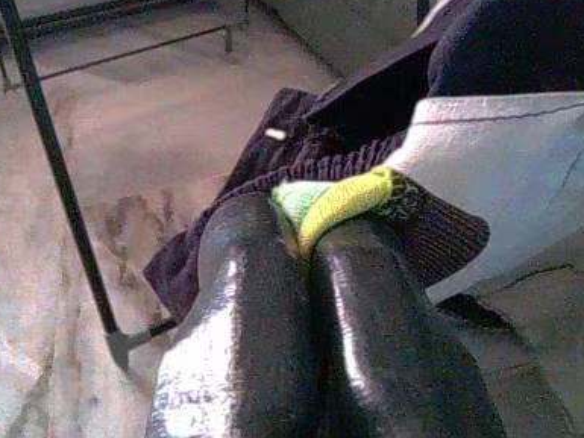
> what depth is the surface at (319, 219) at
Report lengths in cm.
8.2 cm
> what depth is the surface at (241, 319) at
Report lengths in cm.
6.3 cm
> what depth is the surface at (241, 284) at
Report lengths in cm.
6.8 cm
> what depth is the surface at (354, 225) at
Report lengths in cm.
8.0 cm
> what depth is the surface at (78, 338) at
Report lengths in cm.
84.1 cm
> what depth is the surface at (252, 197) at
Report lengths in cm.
8.9 cm
